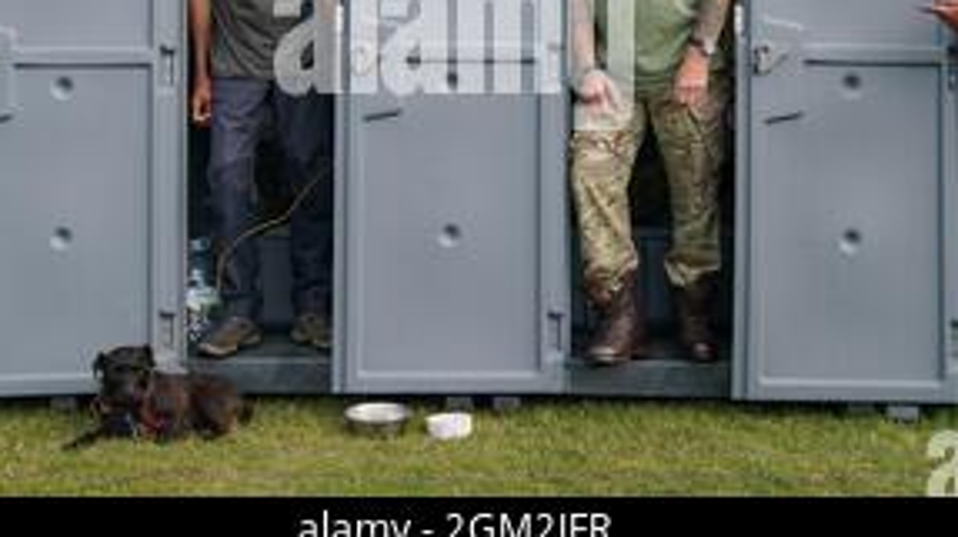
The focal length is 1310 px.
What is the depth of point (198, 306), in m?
4.145
